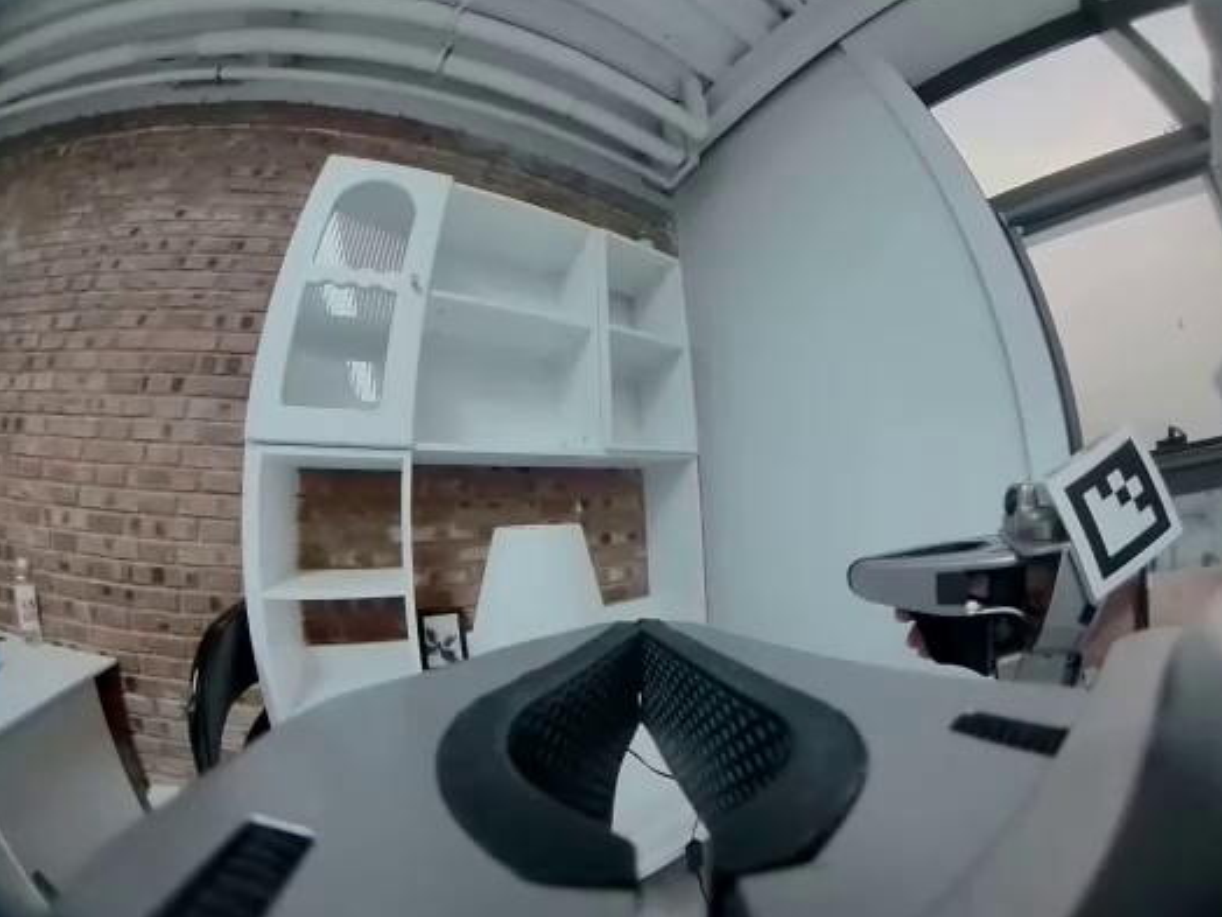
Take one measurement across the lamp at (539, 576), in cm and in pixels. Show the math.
True size ≈ 17.3 cm
Edges: (482, 592), (590, 563)
Size in pixels = sqrt((590 - 482)^2 + (592 - 563)^2) = 112 px
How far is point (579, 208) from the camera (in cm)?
127.0
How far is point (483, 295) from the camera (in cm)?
92.4
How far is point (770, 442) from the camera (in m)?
1.11
